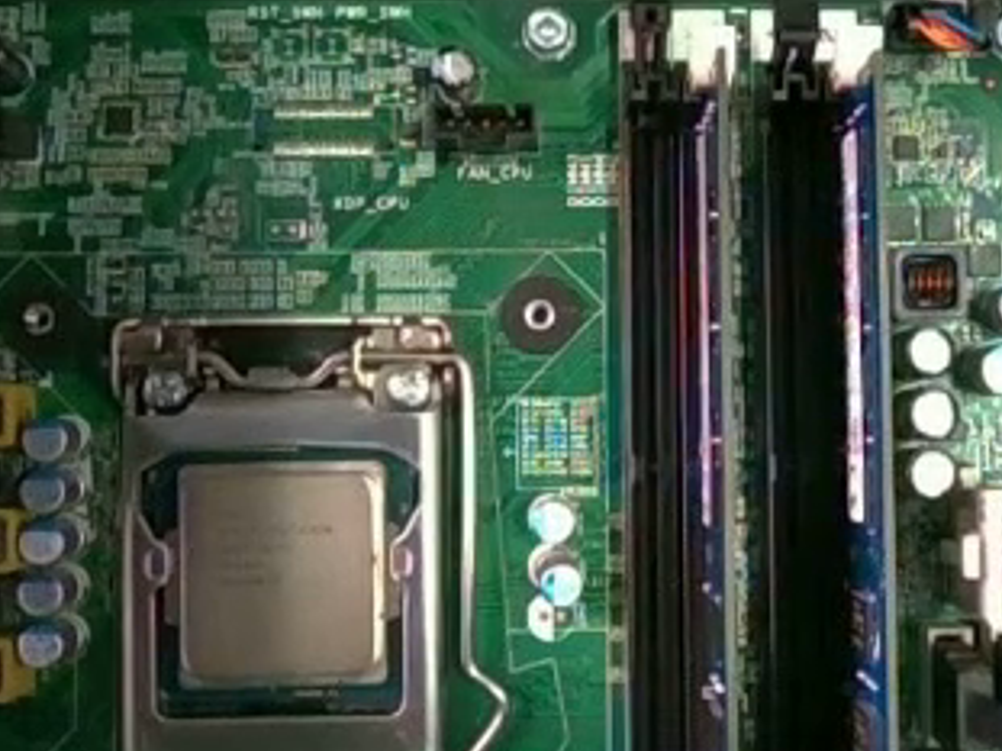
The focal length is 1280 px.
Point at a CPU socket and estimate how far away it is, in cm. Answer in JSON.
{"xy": [294, 452], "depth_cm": 18.8}
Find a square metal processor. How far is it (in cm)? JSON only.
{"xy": [281, 536], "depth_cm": 18.6}
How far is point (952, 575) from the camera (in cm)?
18.6
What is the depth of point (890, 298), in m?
0.191
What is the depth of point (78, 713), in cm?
18.9
